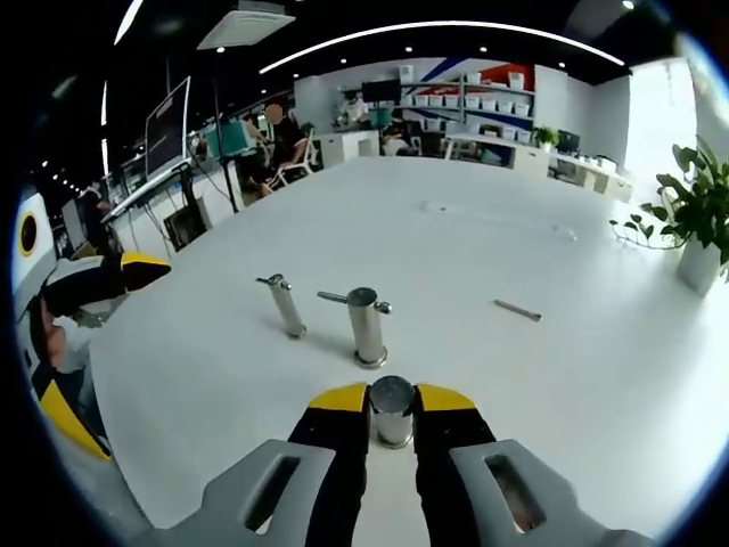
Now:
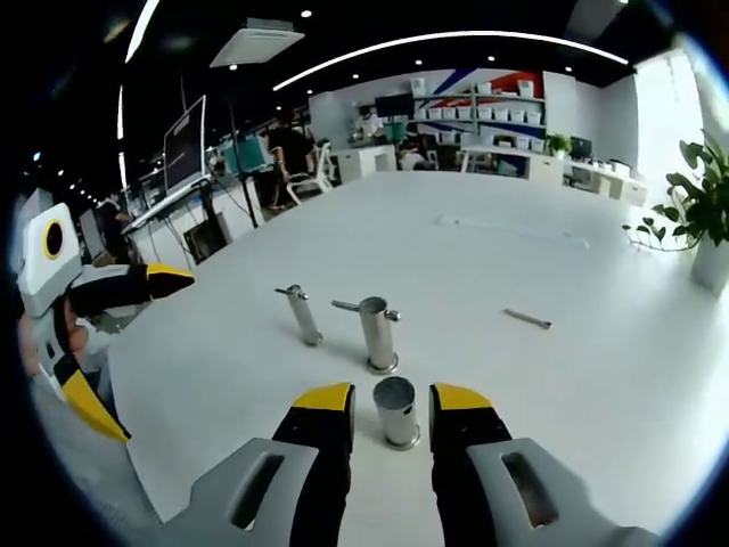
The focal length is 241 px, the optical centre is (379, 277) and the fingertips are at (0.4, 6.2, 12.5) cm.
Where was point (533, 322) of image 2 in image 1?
[522, 314]
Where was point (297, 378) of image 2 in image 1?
[281, 374]
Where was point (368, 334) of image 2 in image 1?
[356, 326]
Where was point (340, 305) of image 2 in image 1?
[326, 297]
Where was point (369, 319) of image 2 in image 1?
[358, 311]
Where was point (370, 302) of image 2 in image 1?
[359, 293]
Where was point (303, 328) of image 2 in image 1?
[286, 320]
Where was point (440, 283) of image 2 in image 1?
[427, 271]
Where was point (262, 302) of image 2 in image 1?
[244, 293]
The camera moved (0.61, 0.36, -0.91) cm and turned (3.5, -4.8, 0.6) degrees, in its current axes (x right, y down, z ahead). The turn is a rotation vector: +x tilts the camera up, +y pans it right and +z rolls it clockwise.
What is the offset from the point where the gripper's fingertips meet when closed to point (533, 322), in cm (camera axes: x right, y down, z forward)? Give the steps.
In image 1: (522, 314)
Lens distortion: too large to triangulate
Estimated depth ≈ 20.3 cm
Right of the camera ≈ 15.3 cm
Down from the camera ≈ 4.5 cm
From the fingertips = (right, down, depth) - fingertips = (15.3, 4.5, 20.3) - (0.4, 6.2, 12.5) = (14.9, -1.7, 7.8) cm
Would closing now pinch that exact spot? no
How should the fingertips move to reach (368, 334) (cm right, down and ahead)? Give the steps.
In image 1: (356, 326)
Lens distortion: small
Corrected for the turn = (356, 326) rotated by (-3.5, 4.8, -0.6) degrees = (377, 341)
Shift in x = 377 - 368 = 9 px, too small to triangulate
Estimated depth ≈ 16.3 cm
Right of the camera = (x - centre x) × depth / focal length = (368 - 379) × 16.3 / 241 = -0.7 cm
Down from the camera = (y - centre y) × depth / focal length = (334 - 277) × 16.3 / 241 = 3.9 cm
From the fingertips = (right, down, depth) - fingertips = (-0.7, 3.9, 16.3) - (0.4, 6.2, 12.5) = (-1.1, -2.3, 3.8) cm
Would closing now pinch that exact spot? no
